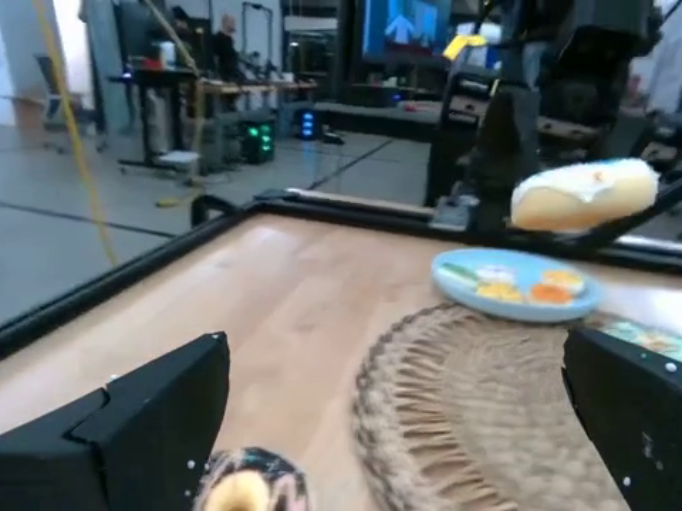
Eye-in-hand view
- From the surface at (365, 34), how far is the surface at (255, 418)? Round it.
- 103cm
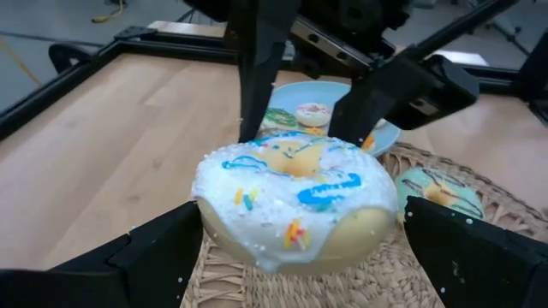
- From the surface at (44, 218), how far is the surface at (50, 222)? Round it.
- 1cm
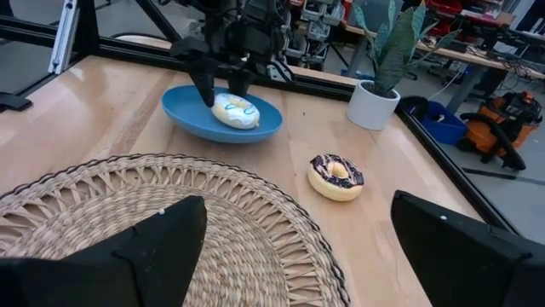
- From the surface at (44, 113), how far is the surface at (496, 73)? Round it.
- 421cm
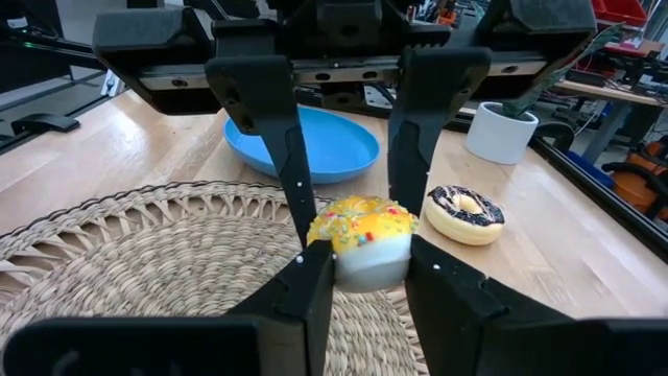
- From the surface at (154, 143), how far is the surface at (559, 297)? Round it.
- 45cm
